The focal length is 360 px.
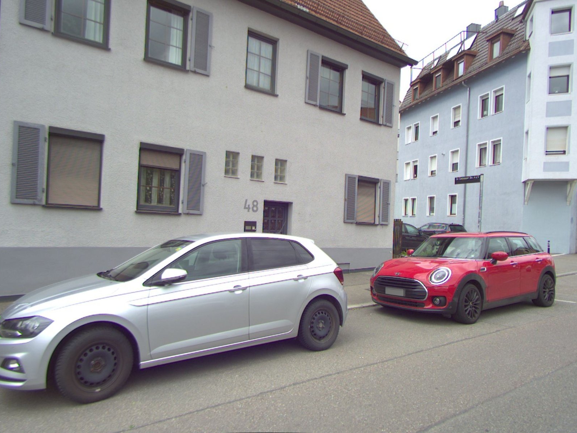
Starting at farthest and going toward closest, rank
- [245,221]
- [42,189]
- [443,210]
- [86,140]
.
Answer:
[443,210], [245,221], [86,140], [42,189]

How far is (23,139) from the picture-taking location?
6.16 metres

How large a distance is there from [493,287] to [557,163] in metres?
17.2

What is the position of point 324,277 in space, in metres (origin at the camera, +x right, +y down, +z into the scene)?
(0.45, 0.75, 4.57)

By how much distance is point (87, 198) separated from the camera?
6.92 metres

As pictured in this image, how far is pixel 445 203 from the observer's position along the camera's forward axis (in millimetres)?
26677

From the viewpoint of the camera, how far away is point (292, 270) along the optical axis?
14.1 feet

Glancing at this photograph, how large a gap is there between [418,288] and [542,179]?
19343 mm

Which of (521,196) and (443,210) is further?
(443,210)

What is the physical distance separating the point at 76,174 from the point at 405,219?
2826 cm

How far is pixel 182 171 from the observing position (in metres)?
7.89

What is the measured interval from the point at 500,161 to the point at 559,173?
3.43 meters

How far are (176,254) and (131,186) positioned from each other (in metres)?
4.38

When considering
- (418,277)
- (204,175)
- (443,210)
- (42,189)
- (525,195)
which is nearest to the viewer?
(418,277)

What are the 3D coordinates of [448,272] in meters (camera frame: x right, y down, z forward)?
(2.54, 0.86, 5.79)

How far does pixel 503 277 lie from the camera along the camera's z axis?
6513 mm

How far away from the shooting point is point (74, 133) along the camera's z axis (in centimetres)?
665

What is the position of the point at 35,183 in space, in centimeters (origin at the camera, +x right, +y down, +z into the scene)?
(-463, -58, 624)

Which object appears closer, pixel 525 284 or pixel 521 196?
pixel 525 284

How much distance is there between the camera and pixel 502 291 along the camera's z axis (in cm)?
655

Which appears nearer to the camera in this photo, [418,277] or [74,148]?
[418,277]

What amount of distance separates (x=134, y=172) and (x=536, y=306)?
8364 millimetres

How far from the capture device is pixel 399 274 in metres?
6.14
